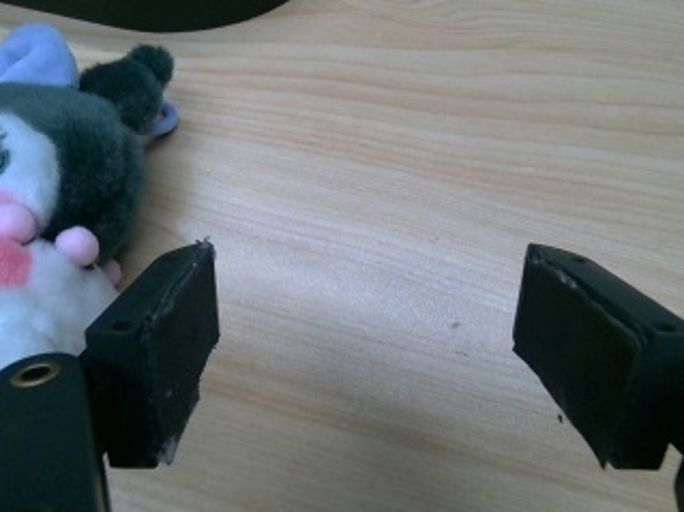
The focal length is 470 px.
viewer distance to the surface at column 24, row 136:
111 mm
lens-to-surface at column 584, row 397 distance:
78 mm
lens-to-surface at column 543, row 303 distance:
89 mm
the surface at column 329, row 339 range from camera:
143 mm
the surface at column 249, row 146 depth from viewpoint:
175 mm
